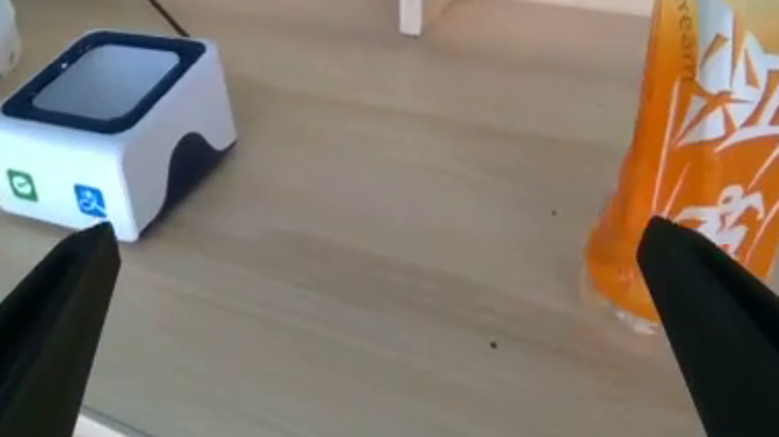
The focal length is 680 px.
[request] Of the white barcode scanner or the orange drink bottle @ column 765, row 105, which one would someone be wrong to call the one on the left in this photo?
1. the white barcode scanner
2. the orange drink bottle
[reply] 2
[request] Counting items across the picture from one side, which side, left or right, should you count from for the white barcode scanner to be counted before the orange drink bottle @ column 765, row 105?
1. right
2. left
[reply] 2
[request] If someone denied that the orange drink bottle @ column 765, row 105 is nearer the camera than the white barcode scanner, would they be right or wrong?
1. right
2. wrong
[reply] 2
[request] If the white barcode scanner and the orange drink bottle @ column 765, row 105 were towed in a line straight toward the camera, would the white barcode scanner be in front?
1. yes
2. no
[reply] 2
